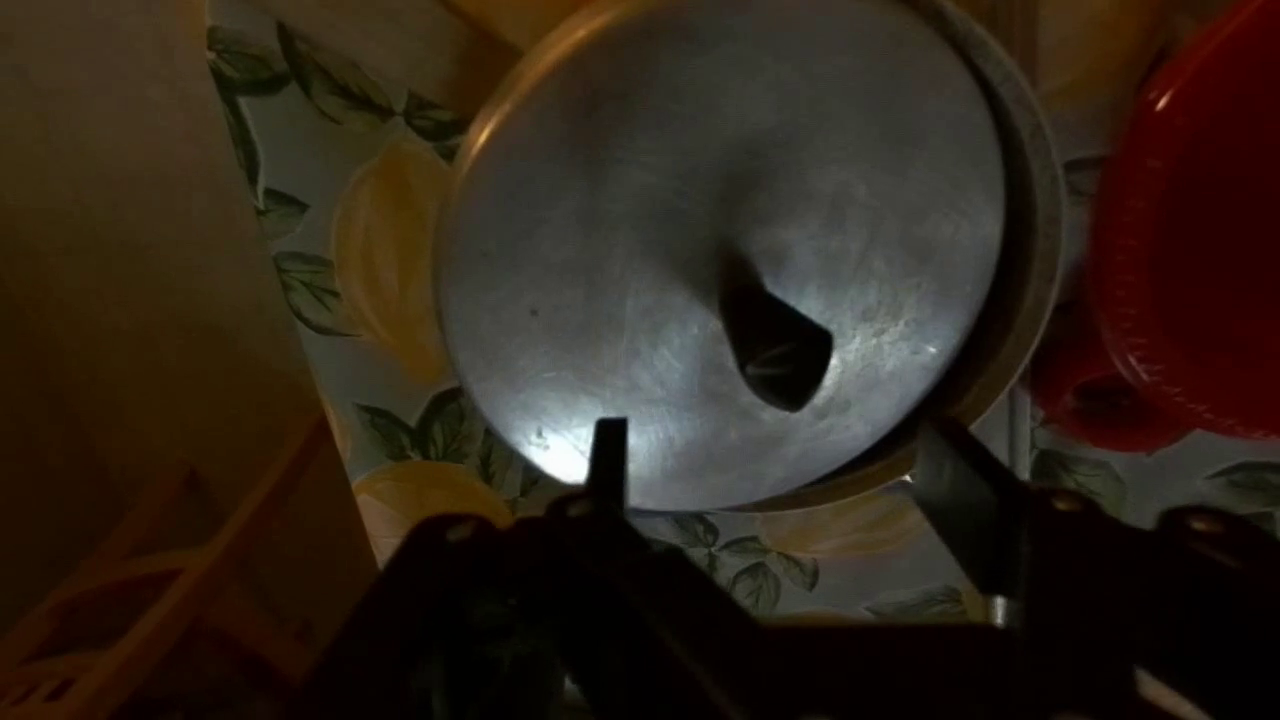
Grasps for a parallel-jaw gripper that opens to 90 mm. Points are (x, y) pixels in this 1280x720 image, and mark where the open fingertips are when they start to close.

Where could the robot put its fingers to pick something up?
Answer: [[692, 379], [845, 279]]

